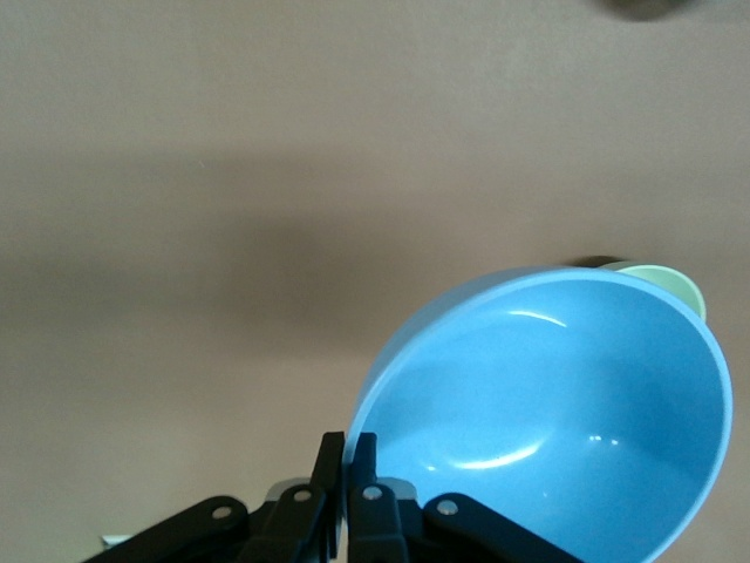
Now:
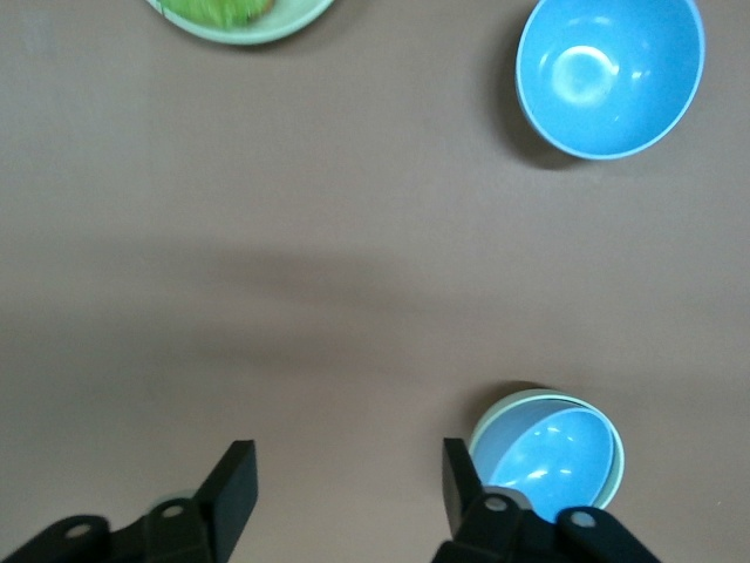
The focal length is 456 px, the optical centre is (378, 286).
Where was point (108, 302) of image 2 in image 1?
[168, 209]
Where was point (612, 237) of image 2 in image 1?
[703, 94]
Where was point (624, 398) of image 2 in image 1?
[695, 263]
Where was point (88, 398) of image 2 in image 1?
[161, 310]
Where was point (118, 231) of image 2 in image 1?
[169, 129]
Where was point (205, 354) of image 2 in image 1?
[277, 255]
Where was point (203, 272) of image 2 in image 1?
[267, 168]
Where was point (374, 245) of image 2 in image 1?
[449, 123]
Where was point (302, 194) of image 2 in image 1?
[370, 69]
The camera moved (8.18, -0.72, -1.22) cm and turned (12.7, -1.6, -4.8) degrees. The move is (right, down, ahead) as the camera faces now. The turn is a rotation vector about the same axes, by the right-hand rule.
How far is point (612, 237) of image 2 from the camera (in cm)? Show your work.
In image 1: (703, 94)
Lens distortion: small
With the camera's turn undone = (703, 94) rotated by (-12.7, 1.6, 4.8) degrees = (713, 228)
Parallax in x = 713 - 612 = 101 px
Pixels from centre = 713 - 378 = 335 px
Depth = (focal length * move right - pixels from centre * move ahead) / parallax = (456 * 8.18 - 335 * (-1.22)) / 101 = (3730.08 - (-408.7)) / 101 = 4138.78 / 101 = 41.0 cm
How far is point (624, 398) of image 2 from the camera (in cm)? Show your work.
In image 1: (695, 263)
Lens distortion: small
With the camera's turn undone = (695, 263) rotated by (-12.7, 1.6, 4.8) degrees = (718, 394)
Parallax in x = 718 - 624 = 94 px
Pixels from centre = 718 - 378 = 340 px
Depth = (focal length * move right - pixels from centre * move ahead) / parallax = (456 * 8.18 - 340 * (-1.22)) / 94 = (3730.08 - (-414.8)) / 94 = 4144.88 / 94 = 44.1 cm
